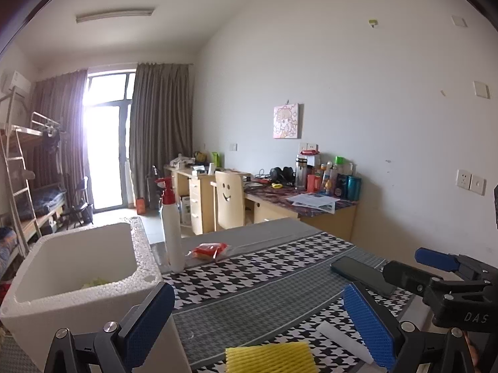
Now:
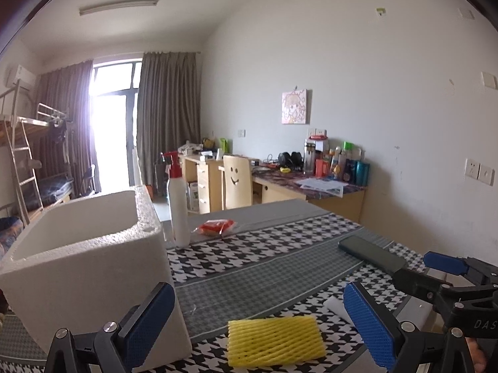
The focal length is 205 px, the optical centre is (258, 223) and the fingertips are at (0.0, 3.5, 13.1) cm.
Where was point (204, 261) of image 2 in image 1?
[199, 287]
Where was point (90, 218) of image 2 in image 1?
[87, 251]
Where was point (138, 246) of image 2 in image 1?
[140, 295]
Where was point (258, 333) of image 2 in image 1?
[255, 360]
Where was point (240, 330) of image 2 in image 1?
[237, 357]
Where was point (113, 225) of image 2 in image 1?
[110, 256]
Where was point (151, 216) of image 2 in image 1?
[150, 261]
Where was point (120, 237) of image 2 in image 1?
[122, 287]
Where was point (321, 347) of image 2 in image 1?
[315, 371]
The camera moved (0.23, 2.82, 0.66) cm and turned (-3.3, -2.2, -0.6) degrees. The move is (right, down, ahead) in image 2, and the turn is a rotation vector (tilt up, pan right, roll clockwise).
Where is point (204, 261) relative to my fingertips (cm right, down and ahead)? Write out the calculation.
Match in image 1: (199, 287)
Lens distortion: too large to triangulate
Depth by eye ≈ 37.4 cm
Right of the camera ≈ -10.1 cm
Down from the camera ≈ 7.2 cm
From the fingertips = (right, down, depth) - fingertips = (-10.1, 7.2, 37.4) - (0.0, 3.5, 13.1) = (-10.1, 3.7, 24.3) cm
Is that point where the fingertips would close? no
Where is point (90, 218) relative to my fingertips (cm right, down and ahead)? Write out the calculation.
Match in image 1: (87, 251)
Lens distortion: too large to triangulate
Depth by eye ≈ 20.9 cm
Right of the camera ≈ -22.7 cm
Down from the camera ≈ -0.8 cm
From the fingertips = (right, down, depth) - fingertips = (-22.7, -0.8, 20.9) - (0.0, 3.5, 13.1) = (-22.7, -4.3, 7.8) cm
Is that point where the fingertips would close? no
